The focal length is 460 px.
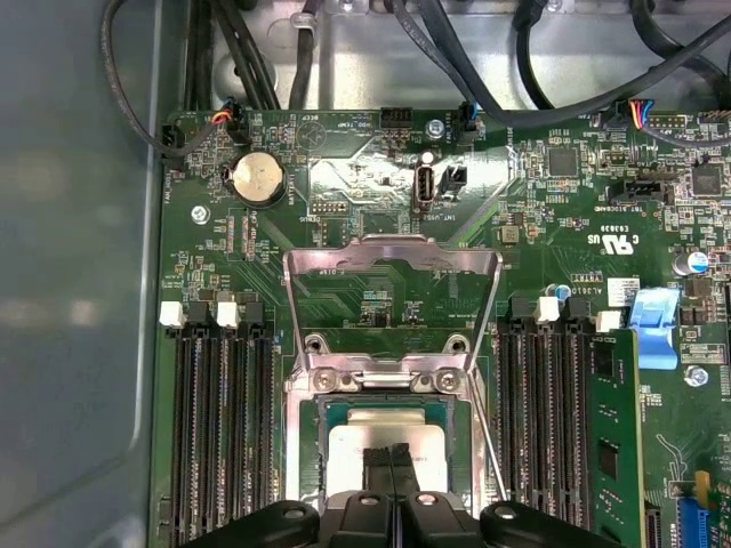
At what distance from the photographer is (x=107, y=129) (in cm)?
15.1

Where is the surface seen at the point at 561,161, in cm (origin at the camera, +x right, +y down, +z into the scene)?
(8.0, -4.7, 18.3)

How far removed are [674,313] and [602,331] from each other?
0.042 m

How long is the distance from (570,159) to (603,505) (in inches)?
5.14

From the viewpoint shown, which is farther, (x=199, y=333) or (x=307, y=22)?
(x=307, y=22)

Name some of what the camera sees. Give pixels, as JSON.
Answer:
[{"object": "cpu cover", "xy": [394, 242]}]

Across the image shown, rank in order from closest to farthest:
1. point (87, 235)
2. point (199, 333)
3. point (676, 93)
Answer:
point (87, 235) < point (199, 333) < point (676, 93)

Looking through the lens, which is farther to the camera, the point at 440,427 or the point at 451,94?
the point at 451,94

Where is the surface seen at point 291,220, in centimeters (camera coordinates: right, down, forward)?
(-2.8, -2.3, 18.1)

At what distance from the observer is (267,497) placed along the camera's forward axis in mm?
170

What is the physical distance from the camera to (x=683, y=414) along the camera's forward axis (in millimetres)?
173

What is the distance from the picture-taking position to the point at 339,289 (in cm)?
17.9

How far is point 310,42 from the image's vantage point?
20.3 centimetres

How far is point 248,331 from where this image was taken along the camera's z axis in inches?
6.65

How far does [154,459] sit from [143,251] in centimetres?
7.9

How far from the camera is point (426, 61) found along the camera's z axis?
20.2 centimetres

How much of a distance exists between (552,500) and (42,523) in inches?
6.46

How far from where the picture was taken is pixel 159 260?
180 mm
